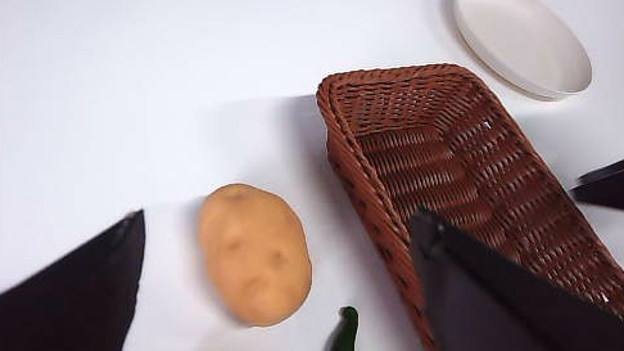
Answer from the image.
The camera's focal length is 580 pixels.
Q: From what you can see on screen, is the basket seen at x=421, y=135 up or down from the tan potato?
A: Up.
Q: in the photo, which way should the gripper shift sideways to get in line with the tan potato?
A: Left.
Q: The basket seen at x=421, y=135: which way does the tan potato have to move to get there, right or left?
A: Right.
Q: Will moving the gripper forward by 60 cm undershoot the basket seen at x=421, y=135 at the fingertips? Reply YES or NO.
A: NO.
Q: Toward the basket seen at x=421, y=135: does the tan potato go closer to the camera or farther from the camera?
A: Farther.
